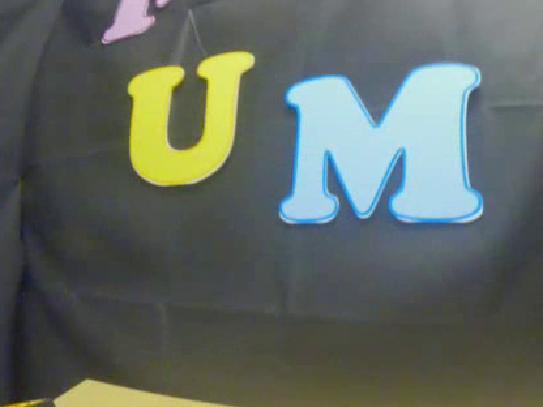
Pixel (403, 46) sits 27.7 in from the camera.
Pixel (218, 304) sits 30.8 in from the camera.
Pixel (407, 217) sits 25.8 in from the camera.
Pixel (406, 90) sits 27.0 in from the camera.
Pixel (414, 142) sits 26.3 in from the camera.
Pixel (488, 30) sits 25.2 in from the camera.
